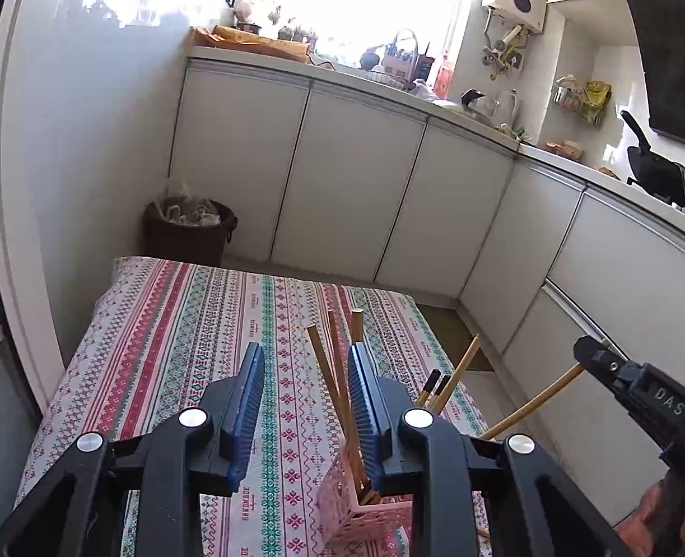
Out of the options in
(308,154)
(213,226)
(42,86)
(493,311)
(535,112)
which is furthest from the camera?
(535,112)

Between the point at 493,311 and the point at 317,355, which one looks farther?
the point at 493,311

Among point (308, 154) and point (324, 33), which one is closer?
point (308, 154)

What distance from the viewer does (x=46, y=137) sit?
316mm

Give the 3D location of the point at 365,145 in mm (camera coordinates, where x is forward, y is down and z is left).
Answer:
(1055, -424, -80)

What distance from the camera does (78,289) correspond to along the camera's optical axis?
52.1 cm

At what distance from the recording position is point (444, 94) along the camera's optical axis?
149.8 centimetres

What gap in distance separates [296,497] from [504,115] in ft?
5.771

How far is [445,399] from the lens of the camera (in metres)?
0.282

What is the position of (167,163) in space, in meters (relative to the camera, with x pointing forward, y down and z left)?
(0.950, -0.366, 0.550)

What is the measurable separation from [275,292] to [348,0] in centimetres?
156.7

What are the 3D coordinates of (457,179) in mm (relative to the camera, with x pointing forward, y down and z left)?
(1158, -349, -420)

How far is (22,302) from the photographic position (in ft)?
0.705

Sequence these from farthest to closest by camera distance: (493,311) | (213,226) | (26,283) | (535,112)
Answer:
(535,112) → (493,311) → (213,226) → (26,283)

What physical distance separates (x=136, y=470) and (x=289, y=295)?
0.572m

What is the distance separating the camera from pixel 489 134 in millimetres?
1081

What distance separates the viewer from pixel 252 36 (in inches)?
39.81

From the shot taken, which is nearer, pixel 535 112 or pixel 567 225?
pixel 567 225

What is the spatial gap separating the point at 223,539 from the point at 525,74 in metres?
2.056

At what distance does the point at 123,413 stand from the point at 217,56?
975 mm

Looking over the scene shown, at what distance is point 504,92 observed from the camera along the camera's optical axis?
144.0 cm

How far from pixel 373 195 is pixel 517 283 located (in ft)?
1.924

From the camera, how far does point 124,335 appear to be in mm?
402
